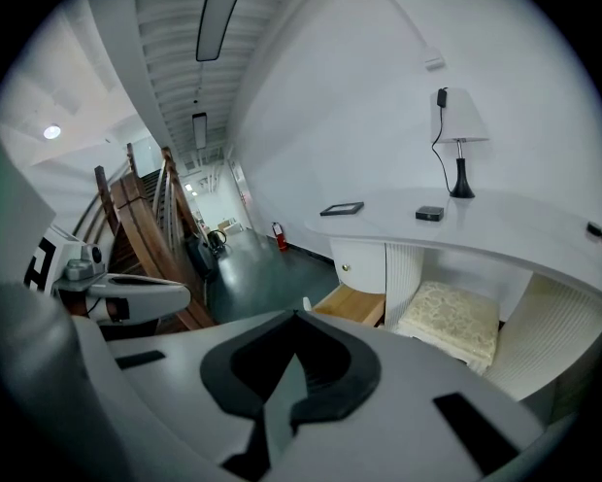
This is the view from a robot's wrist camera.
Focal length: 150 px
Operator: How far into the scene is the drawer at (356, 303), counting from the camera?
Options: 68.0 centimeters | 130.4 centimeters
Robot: 68.0 centimeters
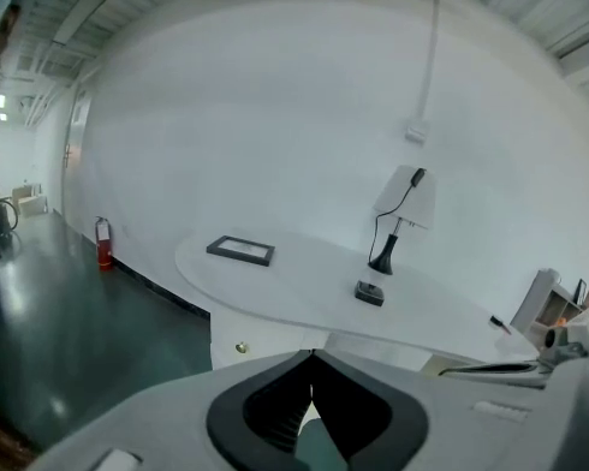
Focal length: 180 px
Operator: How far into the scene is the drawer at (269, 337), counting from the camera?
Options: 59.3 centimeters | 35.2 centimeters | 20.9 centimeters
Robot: 35.2 centimeters
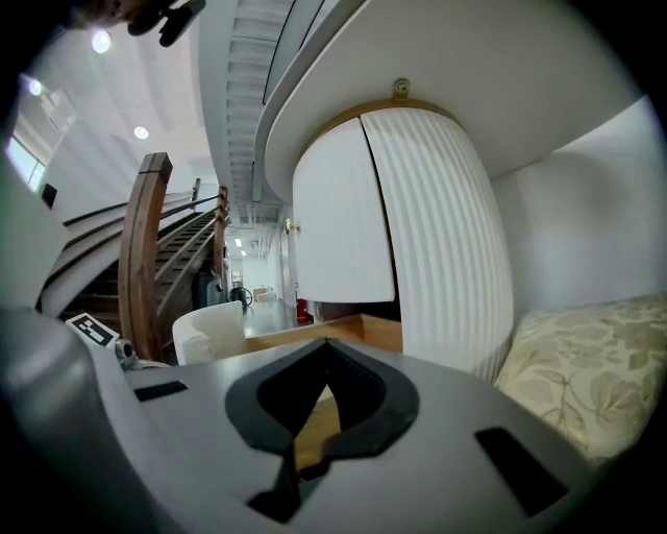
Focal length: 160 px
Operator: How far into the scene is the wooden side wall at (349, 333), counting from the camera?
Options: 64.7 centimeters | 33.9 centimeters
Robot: 33.9 centimeters
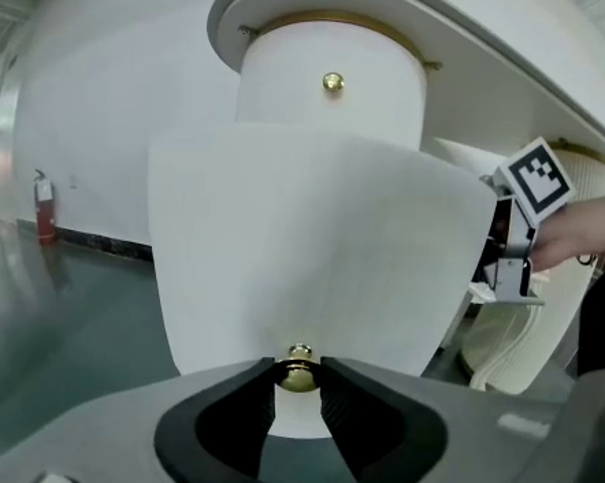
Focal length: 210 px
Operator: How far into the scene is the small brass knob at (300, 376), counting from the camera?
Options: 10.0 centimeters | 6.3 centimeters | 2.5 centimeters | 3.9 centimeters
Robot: 10.0 centimeters
